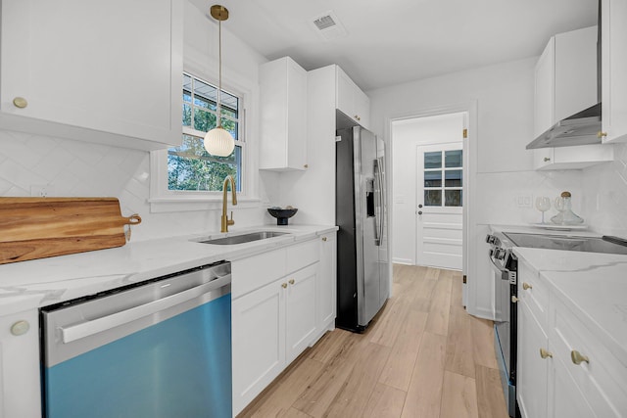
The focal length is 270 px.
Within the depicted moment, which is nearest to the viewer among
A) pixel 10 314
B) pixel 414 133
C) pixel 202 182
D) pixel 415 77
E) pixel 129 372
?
pixel 10 314

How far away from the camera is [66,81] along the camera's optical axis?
104cm

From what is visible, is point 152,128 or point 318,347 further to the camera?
point 318,347

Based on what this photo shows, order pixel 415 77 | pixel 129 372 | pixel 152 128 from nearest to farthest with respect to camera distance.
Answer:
pixel 129 372 → pixel 152 128 → pixel 415 77

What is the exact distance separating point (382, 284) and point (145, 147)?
2.40 m

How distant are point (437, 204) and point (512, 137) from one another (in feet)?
6.50

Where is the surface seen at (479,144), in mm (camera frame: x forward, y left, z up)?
(2750, -1662, 647)

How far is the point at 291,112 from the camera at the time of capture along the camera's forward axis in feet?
7.70

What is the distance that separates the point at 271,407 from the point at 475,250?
2342 mm

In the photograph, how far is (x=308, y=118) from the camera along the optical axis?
2.55 meters

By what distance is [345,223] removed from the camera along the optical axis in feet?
7.89

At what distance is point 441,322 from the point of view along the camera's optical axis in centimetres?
258

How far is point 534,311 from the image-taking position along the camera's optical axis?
114 centimetres

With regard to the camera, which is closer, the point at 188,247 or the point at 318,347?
the point at 188,247

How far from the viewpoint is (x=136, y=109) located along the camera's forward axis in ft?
4.13

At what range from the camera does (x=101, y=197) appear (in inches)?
54.8

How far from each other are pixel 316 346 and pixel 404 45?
261 cm

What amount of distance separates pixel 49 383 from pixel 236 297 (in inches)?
27.9

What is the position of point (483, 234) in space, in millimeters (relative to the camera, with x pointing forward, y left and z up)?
(2732, -1690, -253)

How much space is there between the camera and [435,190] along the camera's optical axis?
4.54 metres

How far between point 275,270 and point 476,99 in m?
2.64

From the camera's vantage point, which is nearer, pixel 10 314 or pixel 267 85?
pixel 10 314

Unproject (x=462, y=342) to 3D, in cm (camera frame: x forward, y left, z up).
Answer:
(224, -122, -109)
